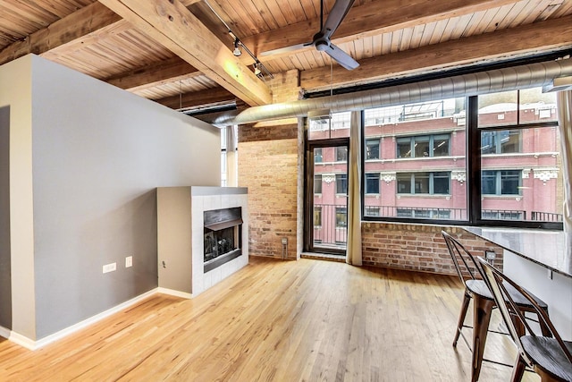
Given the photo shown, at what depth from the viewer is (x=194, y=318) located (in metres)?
2.55

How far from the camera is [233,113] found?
4.27m

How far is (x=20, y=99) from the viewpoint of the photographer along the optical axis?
210cm

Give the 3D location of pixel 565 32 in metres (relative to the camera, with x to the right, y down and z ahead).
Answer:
(3.57, -2.02, 2.97)

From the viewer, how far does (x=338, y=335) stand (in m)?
2.24

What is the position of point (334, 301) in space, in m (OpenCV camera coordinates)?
(0.61, 1.38, 2.89)

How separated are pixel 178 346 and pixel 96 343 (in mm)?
777

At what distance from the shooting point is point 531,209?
3623 mm

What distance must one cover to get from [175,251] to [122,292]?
0.70 meters

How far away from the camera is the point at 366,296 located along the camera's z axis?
3.03 meters

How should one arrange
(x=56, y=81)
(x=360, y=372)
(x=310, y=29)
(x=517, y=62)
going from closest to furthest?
(x=360, y=372) → (x=56, y=81) → (x=310, y=29) → (x=517, y=62)

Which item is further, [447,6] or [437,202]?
[437,202]

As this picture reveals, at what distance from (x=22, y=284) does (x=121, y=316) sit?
92 centimetres

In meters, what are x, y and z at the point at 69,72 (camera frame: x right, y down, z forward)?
(-2.17, -1.18, 2.33)

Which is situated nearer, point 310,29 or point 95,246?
point 95,246

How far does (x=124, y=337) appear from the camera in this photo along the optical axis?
221 centimetres

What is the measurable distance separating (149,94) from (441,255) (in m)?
6.64

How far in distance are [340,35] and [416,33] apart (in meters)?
1.22

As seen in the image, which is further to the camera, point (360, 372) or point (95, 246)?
point (95, 246)

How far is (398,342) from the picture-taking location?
2.13m

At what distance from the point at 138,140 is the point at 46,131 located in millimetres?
915

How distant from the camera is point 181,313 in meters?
2.64

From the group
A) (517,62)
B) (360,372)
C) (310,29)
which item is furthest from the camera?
(517,62)
